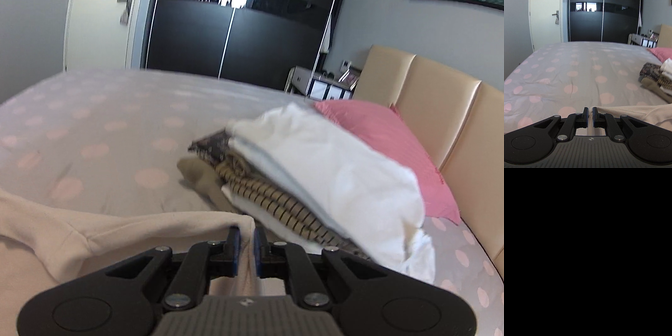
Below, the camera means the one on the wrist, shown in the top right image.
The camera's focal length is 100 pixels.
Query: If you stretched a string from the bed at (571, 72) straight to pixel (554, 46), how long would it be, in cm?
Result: Around 77.2 cm.
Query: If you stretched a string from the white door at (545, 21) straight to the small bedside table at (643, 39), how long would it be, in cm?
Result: Around 220.6 cm.
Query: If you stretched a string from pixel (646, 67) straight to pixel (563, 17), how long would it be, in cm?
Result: Around 212.7 cm.
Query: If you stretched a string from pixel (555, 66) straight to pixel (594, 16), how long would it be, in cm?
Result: Around 190.6 cm.
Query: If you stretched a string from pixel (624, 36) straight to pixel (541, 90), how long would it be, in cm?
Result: Around 238.9 cm.
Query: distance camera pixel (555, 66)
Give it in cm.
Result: Pixel (555, 66) sits about 68.9 cm away.
